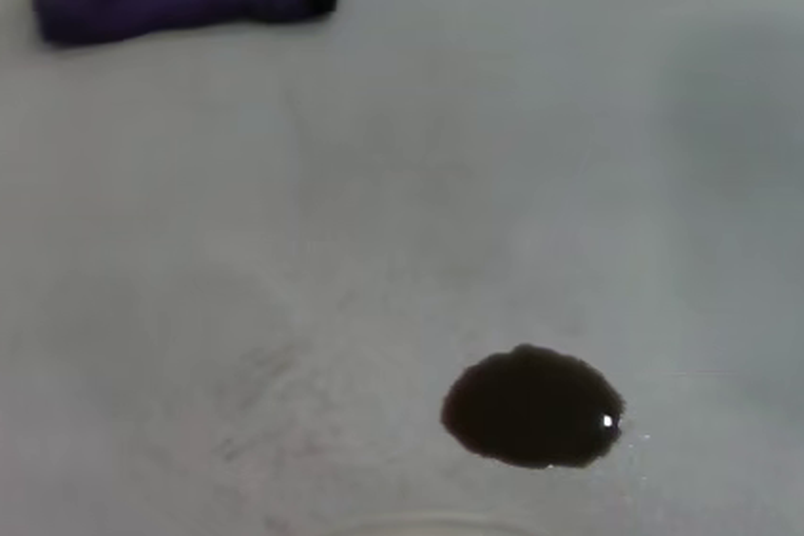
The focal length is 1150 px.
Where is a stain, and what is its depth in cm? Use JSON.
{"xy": [535, 407], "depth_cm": 36.8}
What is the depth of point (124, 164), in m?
0.46
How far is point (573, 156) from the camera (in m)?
0.43
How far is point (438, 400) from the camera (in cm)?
37.5
